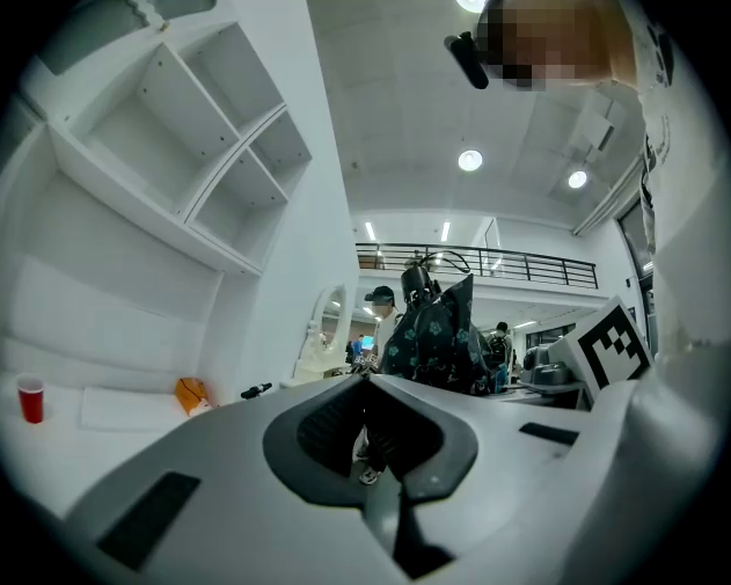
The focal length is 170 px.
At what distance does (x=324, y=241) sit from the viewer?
1.431m

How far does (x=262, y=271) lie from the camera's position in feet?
1.826

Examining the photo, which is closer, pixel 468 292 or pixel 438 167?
pixel 468 292

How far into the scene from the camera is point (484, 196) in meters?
4.079

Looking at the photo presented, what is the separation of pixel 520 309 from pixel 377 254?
4.558 m

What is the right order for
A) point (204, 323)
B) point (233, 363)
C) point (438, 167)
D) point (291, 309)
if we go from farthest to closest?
point (438, 167) → point (291, 309) → point (204, 323) → point (233, 363)

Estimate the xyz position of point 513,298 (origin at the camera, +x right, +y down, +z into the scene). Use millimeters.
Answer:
(3603, 147, 3543)

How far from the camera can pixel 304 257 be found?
1.171 metres

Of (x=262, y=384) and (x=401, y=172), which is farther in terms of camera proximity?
(x=401, y=172)

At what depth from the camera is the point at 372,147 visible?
149.75 inches

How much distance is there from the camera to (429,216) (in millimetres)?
4709

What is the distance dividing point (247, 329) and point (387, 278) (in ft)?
12.277

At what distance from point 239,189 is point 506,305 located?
18.627 ft

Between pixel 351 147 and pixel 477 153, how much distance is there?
121.84 inches

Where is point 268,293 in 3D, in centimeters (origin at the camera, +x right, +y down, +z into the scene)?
(-52.4, 0.7, 87.4)

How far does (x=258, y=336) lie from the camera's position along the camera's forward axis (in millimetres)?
829

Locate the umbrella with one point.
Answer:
(436, 333)

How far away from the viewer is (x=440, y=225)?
4.804 meters
